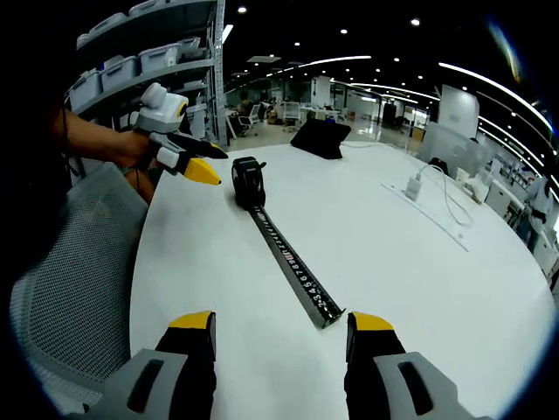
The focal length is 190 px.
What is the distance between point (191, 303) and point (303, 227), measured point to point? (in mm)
203 millimetres
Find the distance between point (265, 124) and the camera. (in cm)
505 centimetres
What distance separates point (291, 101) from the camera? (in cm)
501 centimetres
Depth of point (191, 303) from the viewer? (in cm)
19 centimetres
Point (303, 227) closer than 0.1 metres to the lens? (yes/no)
No
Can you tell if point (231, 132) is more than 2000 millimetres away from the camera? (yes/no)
Yes
